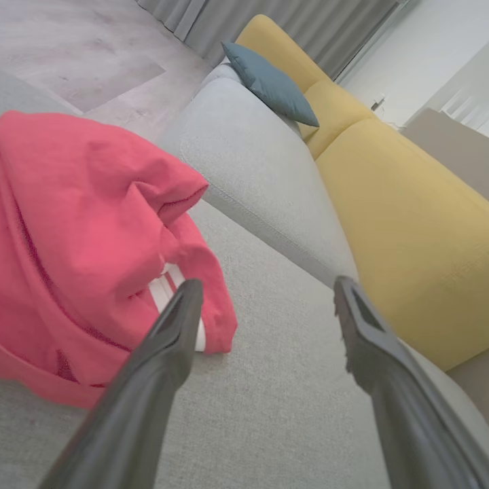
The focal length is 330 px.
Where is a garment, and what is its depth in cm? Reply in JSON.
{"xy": [1, 231], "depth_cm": 15.4}
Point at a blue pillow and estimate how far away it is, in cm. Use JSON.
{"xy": [269, 85], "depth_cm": 155.4}
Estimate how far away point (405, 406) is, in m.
0.063
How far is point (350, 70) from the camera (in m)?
3.117
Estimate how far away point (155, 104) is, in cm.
160.3
